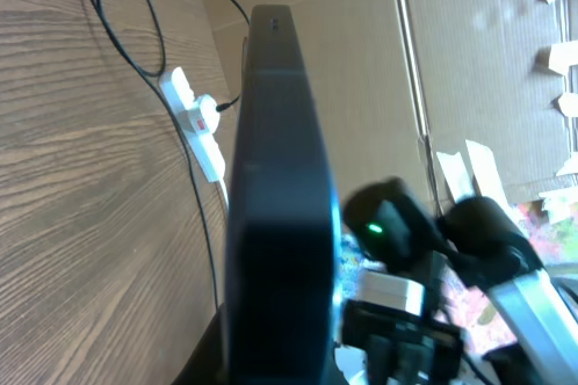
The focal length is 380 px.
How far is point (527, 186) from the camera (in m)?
0.90
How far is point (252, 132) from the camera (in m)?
0.06
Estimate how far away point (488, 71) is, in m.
0.84
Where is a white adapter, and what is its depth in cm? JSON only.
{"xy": [196, 114], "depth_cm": 58.9}
